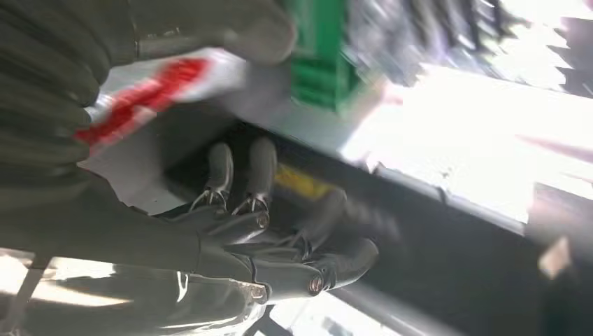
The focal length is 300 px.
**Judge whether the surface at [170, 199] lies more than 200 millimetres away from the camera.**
Yes

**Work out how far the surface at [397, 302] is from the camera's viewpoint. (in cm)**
~25.4 centimetres

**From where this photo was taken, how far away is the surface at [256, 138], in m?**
~0.396 metres

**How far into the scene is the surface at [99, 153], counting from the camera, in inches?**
~11.0 inches

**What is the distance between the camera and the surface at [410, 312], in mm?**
~248 millimetres

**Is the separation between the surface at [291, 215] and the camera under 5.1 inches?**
No

